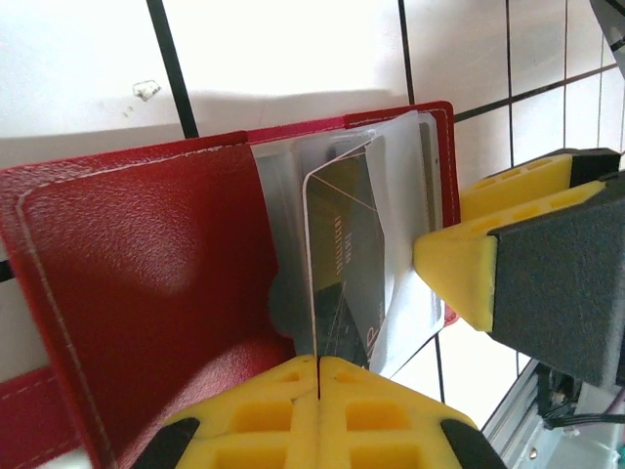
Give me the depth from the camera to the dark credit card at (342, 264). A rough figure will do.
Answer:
0.10 meters
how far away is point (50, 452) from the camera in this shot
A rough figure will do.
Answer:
0.08 meters
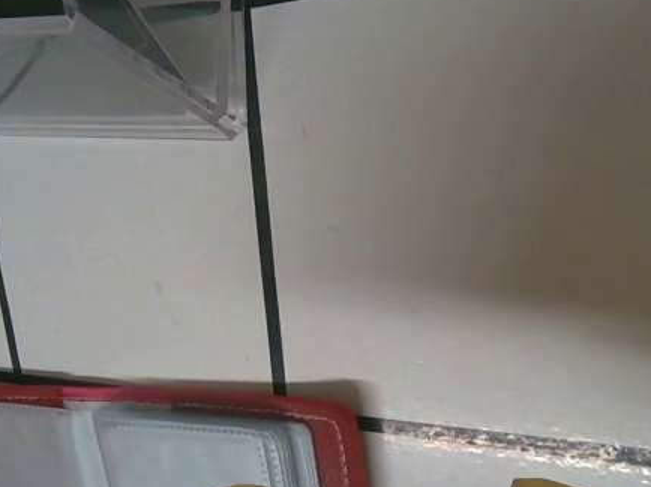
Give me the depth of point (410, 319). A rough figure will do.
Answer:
0.13 meters
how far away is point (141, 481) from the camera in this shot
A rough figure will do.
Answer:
0.17 meters
